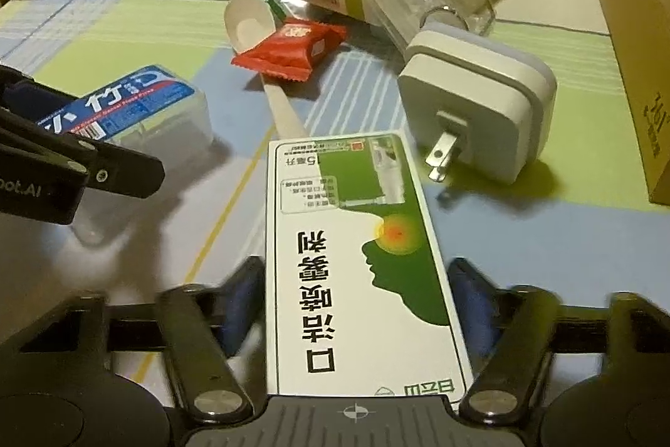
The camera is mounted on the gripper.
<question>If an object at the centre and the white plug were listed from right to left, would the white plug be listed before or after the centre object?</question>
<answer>Before.</answer>
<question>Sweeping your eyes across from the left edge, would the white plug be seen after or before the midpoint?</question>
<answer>After.</answer>
